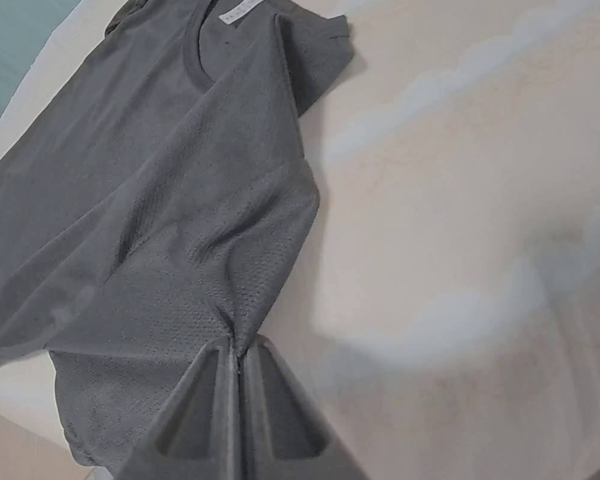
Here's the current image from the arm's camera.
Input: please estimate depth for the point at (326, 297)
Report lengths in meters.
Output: 0.109 meters.
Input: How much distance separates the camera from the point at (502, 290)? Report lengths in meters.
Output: 0.087 meters.
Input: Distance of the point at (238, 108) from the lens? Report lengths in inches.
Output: 5.4 inches.
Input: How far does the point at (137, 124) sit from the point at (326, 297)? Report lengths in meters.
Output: 0.194 meters.
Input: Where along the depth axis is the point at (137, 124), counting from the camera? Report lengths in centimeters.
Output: 20.3 centimeters.
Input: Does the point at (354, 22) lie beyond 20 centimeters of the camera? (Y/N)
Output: N.
